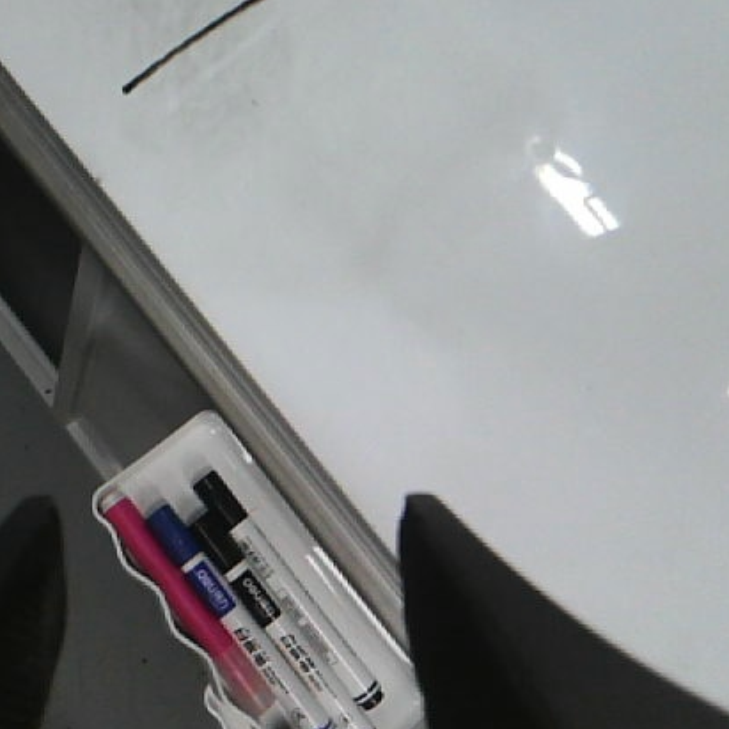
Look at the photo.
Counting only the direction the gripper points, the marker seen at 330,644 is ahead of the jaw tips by 26 centimeters.
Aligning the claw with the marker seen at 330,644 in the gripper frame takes 5 centimeters to the right and 24 centimeters down.
